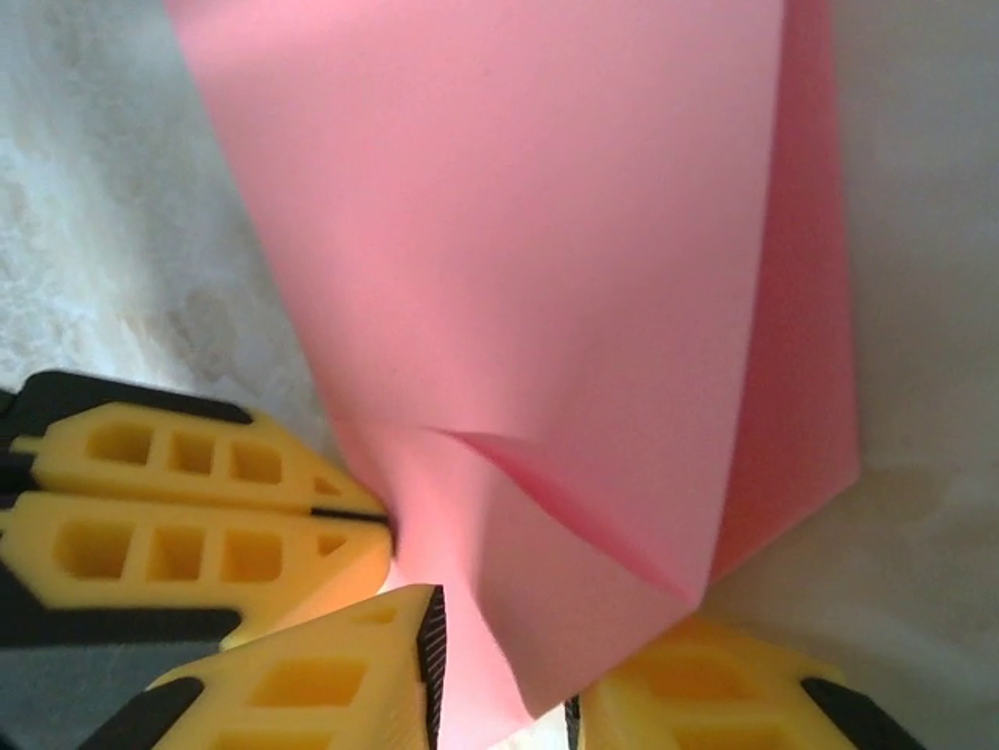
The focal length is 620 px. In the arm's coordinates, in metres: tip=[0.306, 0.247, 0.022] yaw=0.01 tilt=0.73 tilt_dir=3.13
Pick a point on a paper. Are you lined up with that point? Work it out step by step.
Paper: at (547, 235)
Going straight down, the gripper lands at: (512, 606)
Error right in the image ≈ 0.000 m
Error up in the image ≈ 0.056 m
Image right, in the arm's axes = (cos(yaw), sin(yaw)) = (cos(0.01), sin(0.01)) = (1.000, 0.010)
Image up, in the arm's axes = (-sin(yaw), cos(yaw)) = (-0.010, 1.000)
Move = error right × image right + error up × image up = 0.000 × (1.000, 0.010) + 0.056 × (-0.010, 1.000) = (-0.001, 0.056) m
New position = tip + move = (0.306, 0.247) + (-0.001, 0.056) = (0.305, 0.303) m
Length of the move = √((-0.001)² + 0.056²) = 0.056 m
Lined up (within 0.02 m)? 0.056 ≥ 0.02, so no
